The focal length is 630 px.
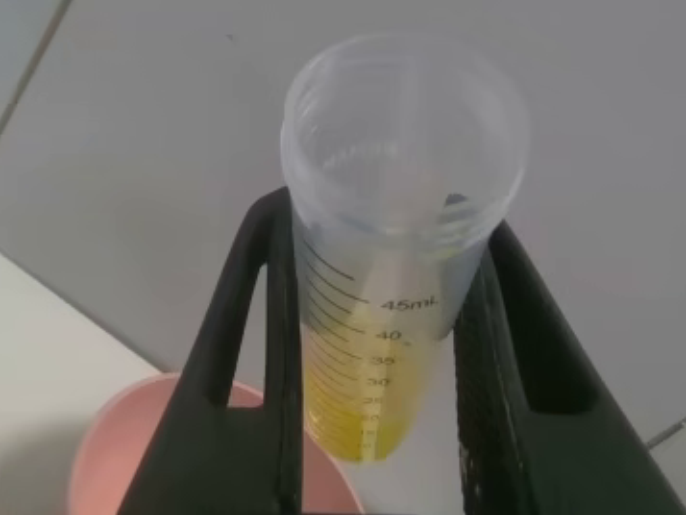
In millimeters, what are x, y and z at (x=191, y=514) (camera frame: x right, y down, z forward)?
(-17, 28, 68)

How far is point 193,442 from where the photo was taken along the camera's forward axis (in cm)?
7.5

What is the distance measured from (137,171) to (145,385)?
0.122m

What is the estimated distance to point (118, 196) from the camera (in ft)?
1.126

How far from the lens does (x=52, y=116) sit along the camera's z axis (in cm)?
32.7

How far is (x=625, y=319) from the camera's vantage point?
1.109 ft

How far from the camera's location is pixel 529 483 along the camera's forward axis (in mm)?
71

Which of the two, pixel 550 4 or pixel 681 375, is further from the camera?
pixel 681 375

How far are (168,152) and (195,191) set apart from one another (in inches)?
0.98

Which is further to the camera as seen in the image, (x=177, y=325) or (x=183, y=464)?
(x=177, y=325)

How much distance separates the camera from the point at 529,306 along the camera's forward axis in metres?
0.094

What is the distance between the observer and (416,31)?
28.9 cm

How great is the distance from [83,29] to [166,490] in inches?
11.66

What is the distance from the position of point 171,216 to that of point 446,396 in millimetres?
190

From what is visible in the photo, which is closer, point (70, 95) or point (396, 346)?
point (396, 346)

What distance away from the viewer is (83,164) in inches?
13.27

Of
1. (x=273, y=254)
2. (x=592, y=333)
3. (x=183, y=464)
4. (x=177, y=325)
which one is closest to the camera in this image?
(x=183, y=464)

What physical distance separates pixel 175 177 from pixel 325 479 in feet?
0.578

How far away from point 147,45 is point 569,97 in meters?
0.207

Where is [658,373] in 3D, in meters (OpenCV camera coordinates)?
(0.173, 0.064, 0.349)

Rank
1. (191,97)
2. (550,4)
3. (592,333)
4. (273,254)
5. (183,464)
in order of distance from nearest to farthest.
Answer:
(183,464) → (273,254) → (550,4) → (191,97) → (592,333)

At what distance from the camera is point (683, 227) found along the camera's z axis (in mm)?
313

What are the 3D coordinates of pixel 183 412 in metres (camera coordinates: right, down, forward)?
(-0.020, 0.020, 0.079)
